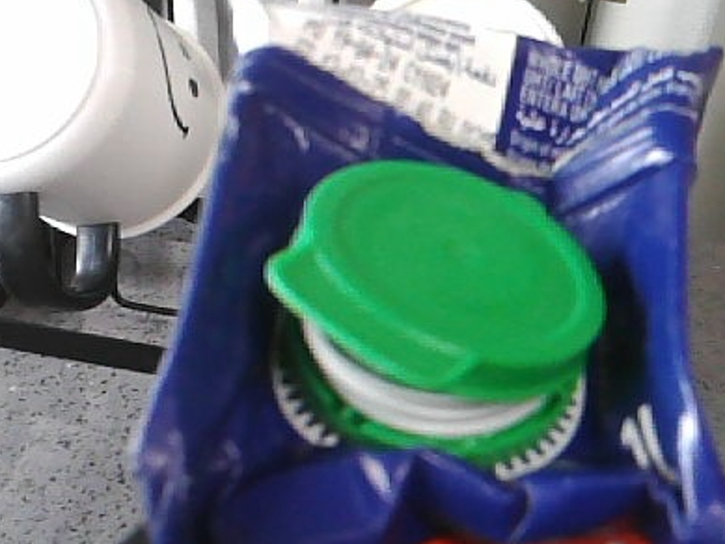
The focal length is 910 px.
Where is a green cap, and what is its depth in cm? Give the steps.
Location: (438, 274)
Edges: (300, 227), (593, 337)
Size in pixels = √((593 − 300)² + (337 − 227)²) = 313 px
True size ≈ 2.7 cm
Distance = focal length × true size ÷ size in pixels = 910 × 2.7 ÷ 313 = 7.8 cm
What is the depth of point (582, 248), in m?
0.094
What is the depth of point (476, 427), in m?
0.077
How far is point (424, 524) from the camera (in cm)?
7.5
